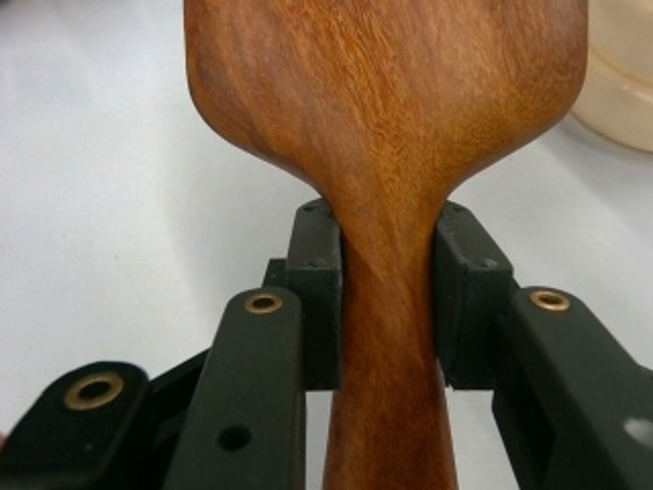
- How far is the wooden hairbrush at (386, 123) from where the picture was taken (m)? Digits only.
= 0.093
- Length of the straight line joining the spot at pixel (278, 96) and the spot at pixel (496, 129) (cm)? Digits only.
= 4.8
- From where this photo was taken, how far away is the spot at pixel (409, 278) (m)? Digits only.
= 0.093
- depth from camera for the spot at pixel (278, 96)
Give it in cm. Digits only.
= 9.5
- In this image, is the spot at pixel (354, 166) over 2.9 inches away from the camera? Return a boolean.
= True
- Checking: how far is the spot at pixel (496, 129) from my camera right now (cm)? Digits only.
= 9.4
